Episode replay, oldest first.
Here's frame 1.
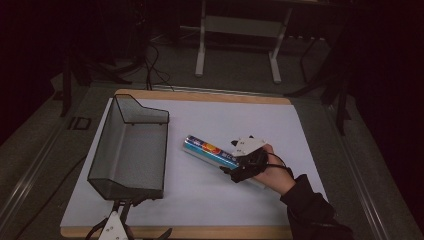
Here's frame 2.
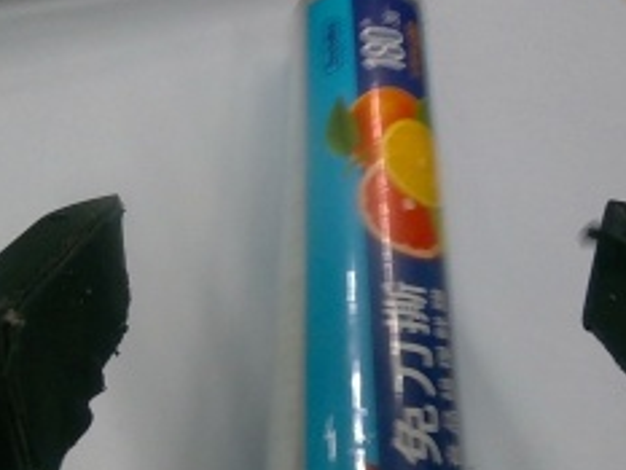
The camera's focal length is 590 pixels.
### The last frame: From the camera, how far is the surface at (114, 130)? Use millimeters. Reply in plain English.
I'd say 237 millimeters.

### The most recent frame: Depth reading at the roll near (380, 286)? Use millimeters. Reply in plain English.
It's roughly 175 millimeters from the lens.

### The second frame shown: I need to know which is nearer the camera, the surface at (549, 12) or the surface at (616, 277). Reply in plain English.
The surface at (616, 277) is in front.

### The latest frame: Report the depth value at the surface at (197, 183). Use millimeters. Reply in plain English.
238 millimeters or so.

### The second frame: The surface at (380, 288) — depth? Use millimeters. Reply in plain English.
Around 174 millimeters.

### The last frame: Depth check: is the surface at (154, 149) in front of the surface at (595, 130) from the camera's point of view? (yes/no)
Yes

